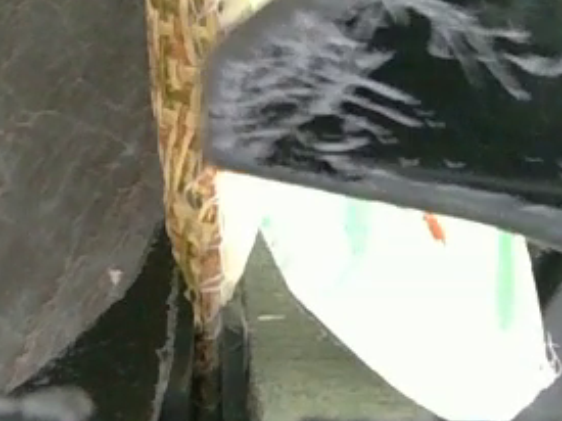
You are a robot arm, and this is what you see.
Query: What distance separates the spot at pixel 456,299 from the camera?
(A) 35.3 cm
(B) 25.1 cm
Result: (B)
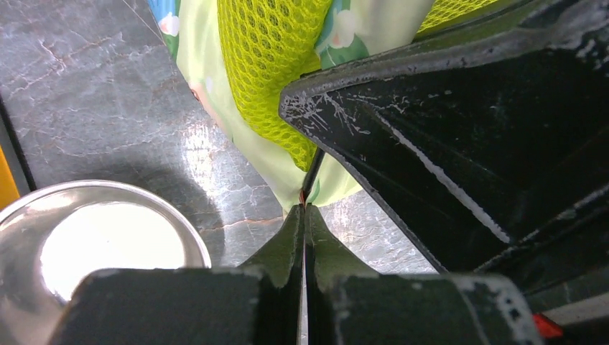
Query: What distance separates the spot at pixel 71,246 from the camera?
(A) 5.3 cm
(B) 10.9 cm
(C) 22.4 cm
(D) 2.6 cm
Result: (C)
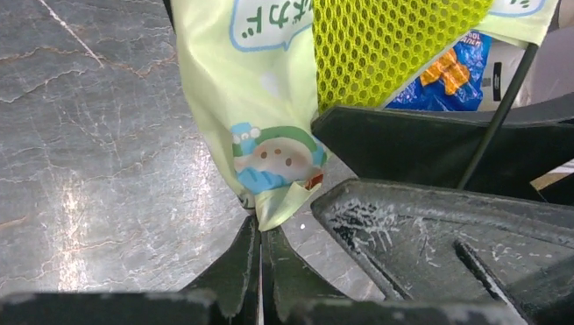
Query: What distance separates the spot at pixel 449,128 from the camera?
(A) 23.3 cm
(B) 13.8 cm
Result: (B)
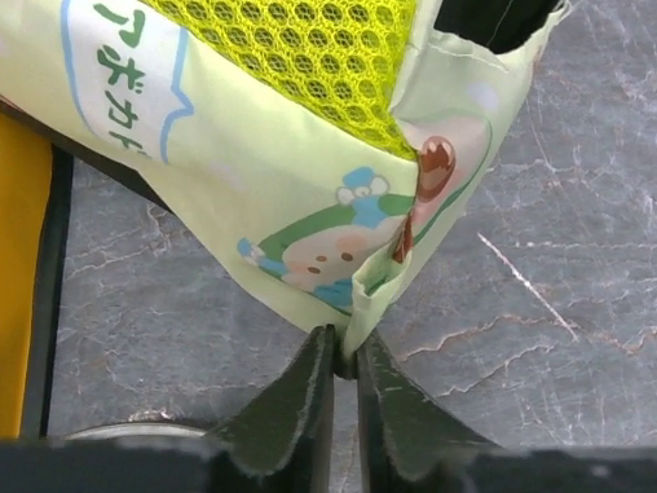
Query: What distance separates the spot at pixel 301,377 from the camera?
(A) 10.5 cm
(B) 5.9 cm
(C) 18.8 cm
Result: (A)
